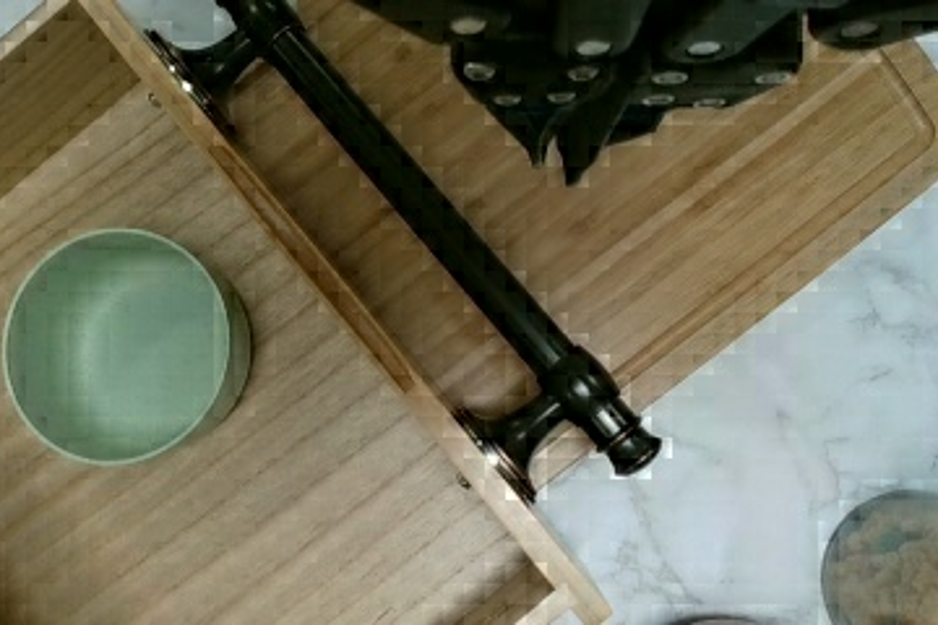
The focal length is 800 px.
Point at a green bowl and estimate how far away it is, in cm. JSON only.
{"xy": [118, 345], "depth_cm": 41.8}
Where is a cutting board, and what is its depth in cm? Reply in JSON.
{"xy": [751, 196], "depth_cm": 42.1}
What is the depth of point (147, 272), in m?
0.415
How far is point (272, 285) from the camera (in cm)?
41.6
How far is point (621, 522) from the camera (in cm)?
42.2
